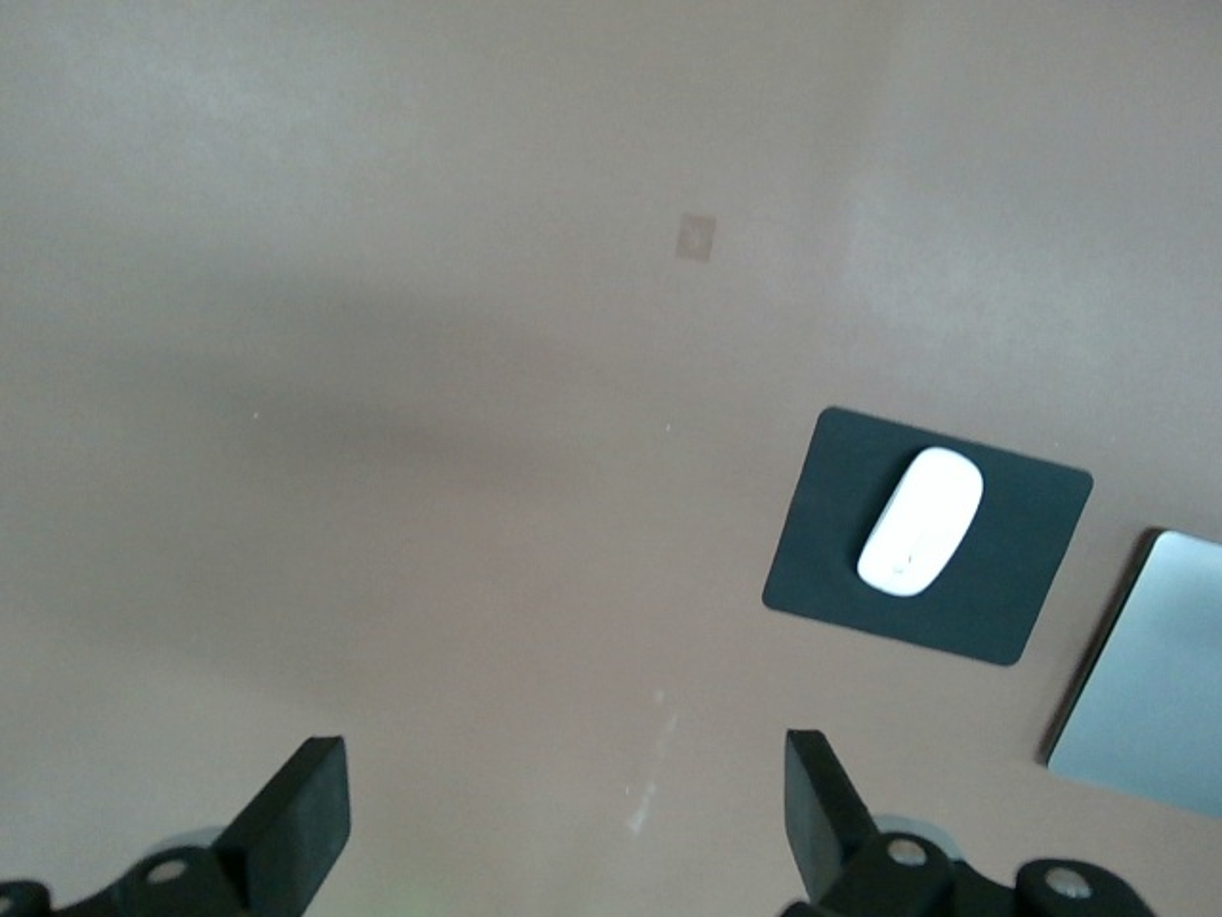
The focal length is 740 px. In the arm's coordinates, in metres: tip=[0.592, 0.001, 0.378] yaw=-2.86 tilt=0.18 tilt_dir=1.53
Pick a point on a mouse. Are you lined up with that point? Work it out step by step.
Mouse: at (921, 522)
Going straight down, the gripper lands at: (633, 414)
Error right in the image ≈ 0.206 m
Error up in the image ≈ -0.077 m
Image right, in the arm's axes = (cos(yaw), sin(yaw)) = (cos(-2.86), sin(-2.86)) = (-0.961, -0.278)
Image up, in the arm's axes = (-sin(yaw), cos(yaw)) = (0.278, -0.961)
Move = error right × image right + error up × image up = 0.206 × (-0.961, -0.278) + (-0.077) × (0.278, -0.961) = (-0.219, 0.017) m
New position = tip + move = (0.592, 0.001) + (-0.219, 0.017) = (0.373, 0.018) m
Distance to move = √((-0.219)² + 0.017²) = 0.220 m
Lined up (within 0.02 m)? 0.220 ≥ 0.02, so no
